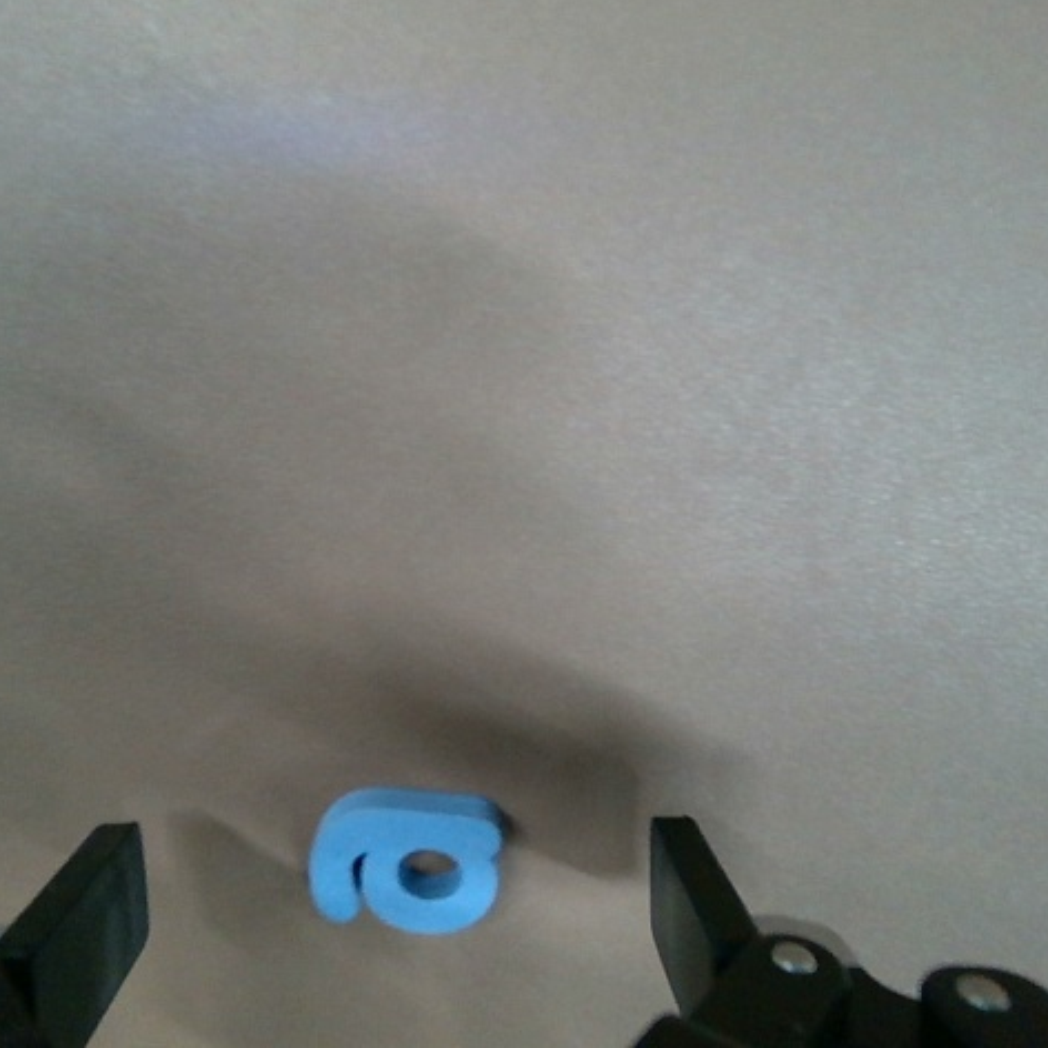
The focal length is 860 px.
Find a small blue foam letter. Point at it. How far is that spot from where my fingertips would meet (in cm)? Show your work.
Where the fingertips would meet: pixel (399, 831), depth ~ 16.4 cm
Small blue foam letter: pixel (369, 838), depth ~ 14.9 cm
Ahead = object depth - fingertip depth = 14.9 - 16.4 = -1.5 cm
Right of the fingertips ~ -0.4 cm
Down from the fingertips ~ -0.4 cm
Total distance = sqrt(ahead**2 + right**2 + down**2) = sqrt((-1.5)**2 + (-0.4)**2 + (-0.4)**2) = 1.6 cm
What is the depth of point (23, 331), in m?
0.143
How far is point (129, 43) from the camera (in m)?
0.134
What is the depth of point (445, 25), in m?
0.132
